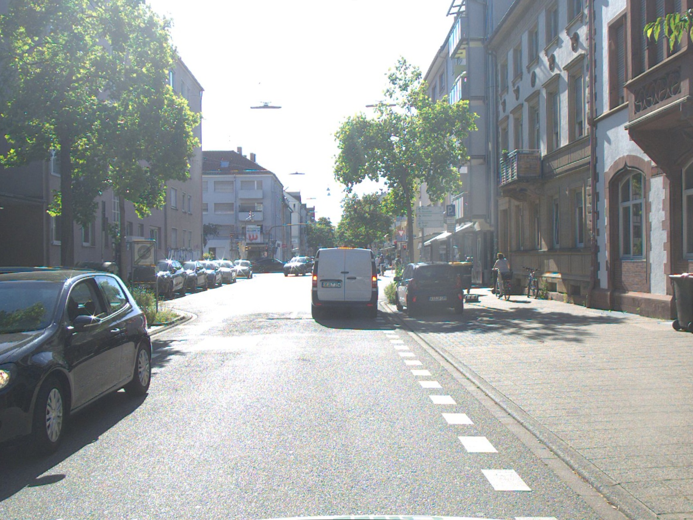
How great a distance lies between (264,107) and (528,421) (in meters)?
26.6

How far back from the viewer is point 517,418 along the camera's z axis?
7.06 meters

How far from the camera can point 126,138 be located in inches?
714

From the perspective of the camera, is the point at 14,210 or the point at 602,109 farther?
the point at 14,210

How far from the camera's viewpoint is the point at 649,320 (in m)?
15.9

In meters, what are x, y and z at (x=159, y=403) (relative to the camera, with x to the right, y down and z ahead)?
(-2.13, 1.55, 7.96)

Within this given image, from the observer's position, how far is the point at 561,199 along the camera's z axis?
23476 mm

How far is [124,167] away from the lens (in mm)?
21593

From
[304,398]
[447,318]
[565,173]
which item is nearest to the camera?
[304,398]

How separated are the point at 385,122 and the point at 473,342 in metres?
13.1

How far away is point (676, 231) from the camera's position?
1570 centimetres

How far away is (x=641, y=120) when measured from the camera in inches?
599

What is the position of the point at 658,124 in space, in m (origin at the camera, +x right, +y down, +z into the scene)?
(6.74, -2.79, 15.05)

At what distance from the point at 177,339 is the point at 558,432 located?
32.9ft

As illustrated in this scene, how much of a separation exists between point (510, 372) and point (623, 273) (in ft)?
34.4

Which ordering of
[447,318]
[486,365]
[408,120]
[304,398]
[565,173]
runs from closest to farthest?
1. [304,398]
2. [486,365]
3. [447,318]
4. [565,173]
5. [408,120]

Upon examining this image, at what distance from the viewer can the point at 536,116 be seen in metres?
26.9

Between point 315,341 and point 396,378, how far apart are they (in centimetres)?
452

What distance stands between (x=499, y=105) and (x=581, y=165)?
11.6m

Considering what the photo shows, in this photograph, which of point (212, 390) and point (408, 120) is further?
point (408, 120)

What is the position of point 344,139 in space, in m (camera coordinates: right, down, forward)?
(-0.05, -4.23, 25.67)

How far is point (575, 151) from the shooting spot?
21964mm
